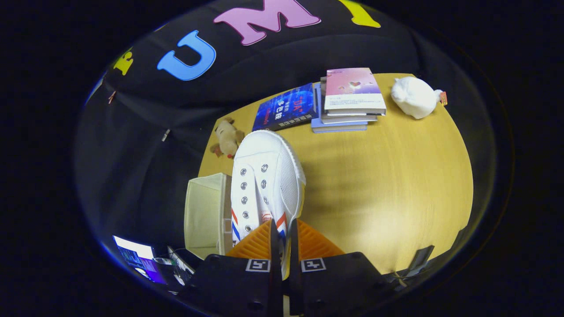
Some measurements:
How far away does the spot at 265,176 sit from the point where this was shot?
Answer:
157 millimeters
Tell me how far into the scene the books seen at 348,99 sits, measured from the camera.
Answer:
325 millimeters
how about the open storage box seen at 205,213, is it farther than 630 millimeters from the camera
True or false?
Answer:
False
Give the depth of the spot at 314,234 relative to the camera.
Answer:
110 millimeters
